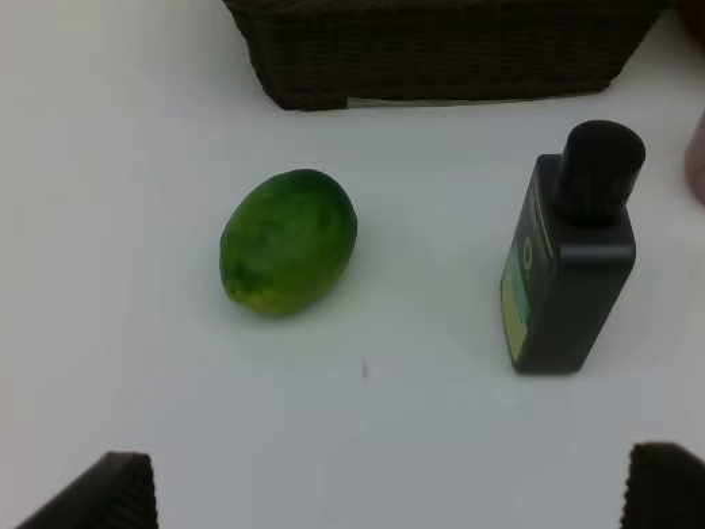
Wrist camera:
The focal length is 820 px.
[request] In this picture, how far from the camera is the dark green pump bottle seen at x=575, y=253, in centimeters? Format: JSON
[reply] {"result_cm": 34.2}
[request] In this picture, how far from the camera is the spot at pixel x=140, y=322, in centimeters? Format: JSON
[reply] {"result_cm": 43.6}
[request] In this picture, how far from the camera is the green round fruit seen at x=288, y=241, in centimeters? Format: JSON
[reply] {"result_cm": 39.3}
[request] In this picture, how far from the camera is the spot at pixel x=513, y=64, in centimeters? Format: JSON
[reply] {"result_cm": 51.1}
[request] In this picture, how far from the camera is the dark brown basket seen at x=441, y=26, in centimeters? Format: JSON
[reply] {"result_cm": 47.3}
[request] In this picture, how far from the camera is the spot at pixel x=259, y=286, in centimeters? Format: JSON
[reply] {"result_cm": 39.4}
